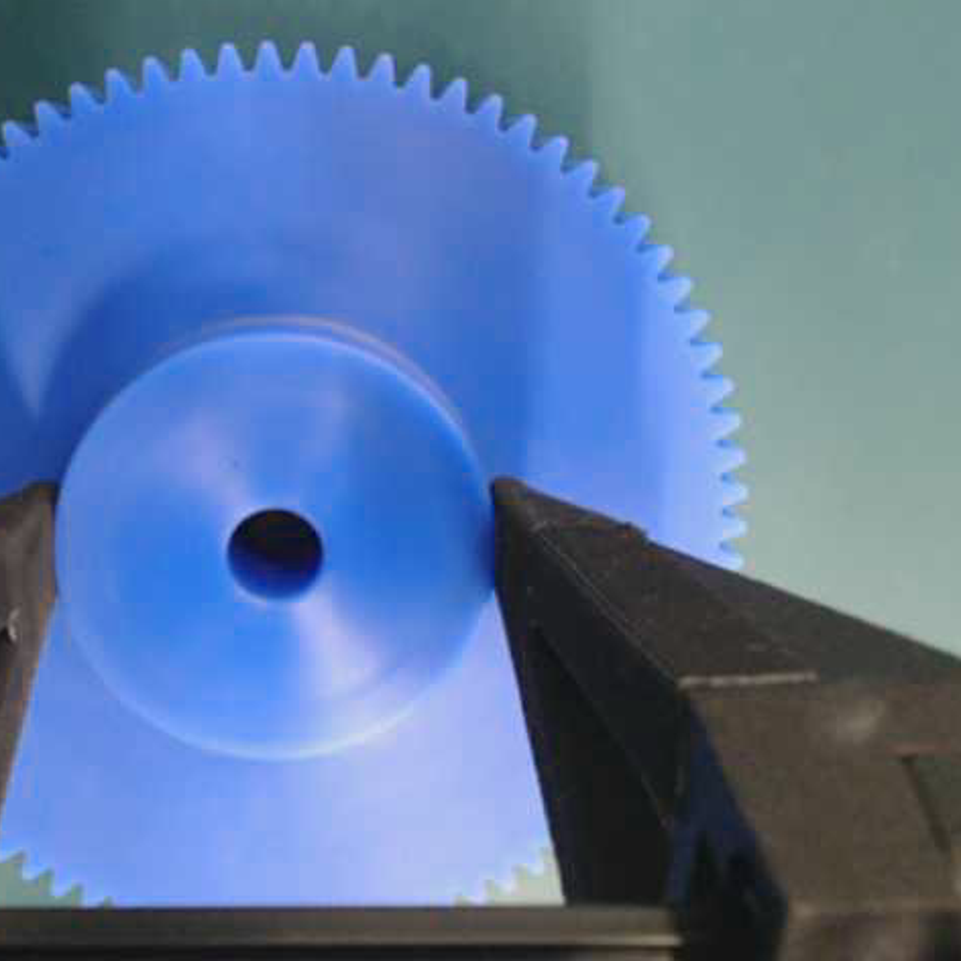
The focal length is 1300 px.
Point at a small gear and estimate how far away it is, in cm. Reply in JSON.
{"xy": [269, 475], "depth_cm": 16.1}
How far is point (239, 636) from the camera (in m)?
0.166
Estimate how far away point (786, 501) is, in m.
0.198
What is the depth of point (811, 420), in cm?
19.6
